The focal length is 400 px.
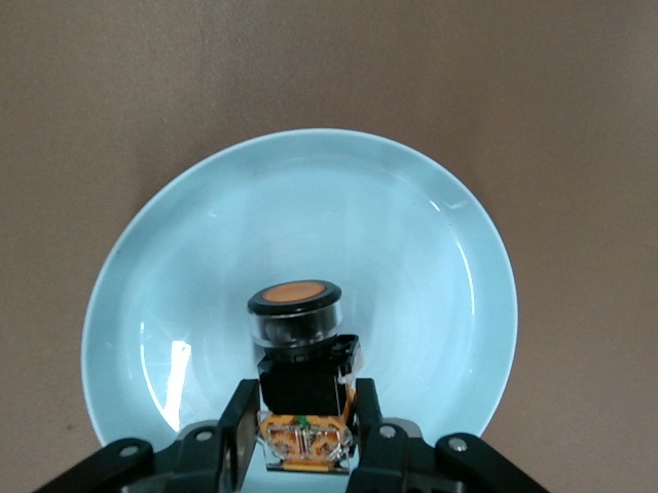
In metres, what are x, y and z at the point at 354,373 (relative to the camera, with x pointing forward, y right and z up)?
(0.148, 0.008, -0.046)

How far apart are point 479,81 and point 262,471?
209 mm

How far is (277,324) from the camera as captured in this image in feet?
0.445

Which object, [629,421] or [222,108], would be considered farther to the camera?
[629,421]

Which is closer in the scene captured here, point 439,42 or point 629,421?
point 439,42

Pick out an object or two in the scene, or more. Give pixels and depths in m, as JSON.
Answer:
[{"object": "orange switch", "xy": [296, 353], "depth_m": 0.138}]

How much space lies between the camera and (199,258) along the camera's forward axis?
6.40 inches

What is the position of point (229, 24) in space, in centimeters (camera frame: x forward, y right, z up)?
(15.3, -4.0, 8.8)

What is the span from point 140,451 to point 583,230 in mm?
222

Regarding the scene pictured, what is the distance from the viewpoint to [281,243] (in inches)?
6.68

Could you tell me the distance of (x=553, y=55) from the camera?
187 mm

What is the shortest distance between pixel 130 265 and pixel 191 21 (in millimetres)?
96

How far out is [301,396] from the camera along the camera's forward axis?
135mm

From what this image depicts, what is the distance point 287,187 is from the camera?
163 millimetres

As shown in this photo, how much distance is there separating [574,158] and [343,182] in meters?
0.124

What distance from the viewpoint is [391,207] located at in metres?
0.175

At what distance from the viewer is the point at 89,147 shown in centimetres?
14.9

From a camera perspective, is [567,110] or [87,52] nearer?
[87,52]
